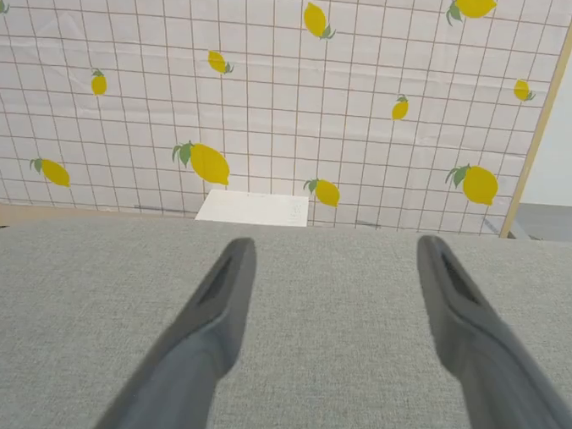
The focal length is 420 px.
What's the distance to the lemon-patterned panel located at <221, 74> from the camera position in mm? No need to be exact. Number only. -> 800
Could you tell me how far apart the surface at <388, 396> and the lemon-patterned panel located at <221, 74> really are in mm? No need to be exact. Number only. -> 705
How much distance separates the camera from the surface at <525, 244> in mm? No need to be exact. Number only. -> 399
